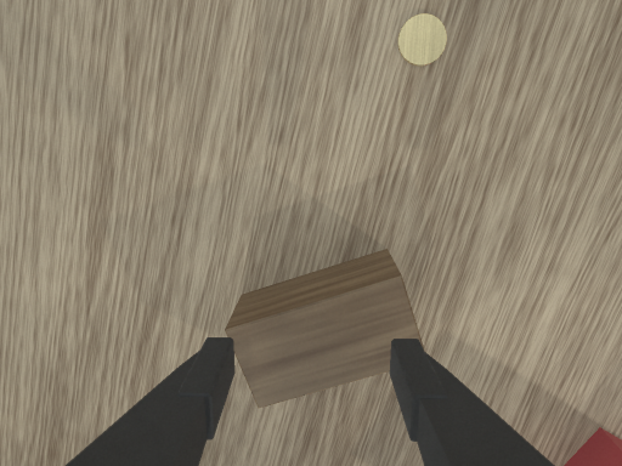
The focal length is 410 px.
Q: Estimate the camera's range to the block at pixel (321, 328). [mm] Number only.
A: 155
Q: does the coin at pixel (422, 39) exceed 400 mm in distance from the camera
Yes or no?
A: no
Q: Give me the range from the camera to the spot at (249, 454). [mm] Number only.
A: 213
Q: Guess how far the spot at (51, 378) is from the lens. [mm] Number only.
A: 204
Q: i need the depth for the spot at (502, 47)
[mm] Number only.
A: 162
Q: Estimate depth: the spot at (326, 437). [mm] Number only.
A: 209
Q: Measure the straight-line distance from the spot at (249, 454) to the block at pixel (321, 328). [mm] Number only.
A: 103
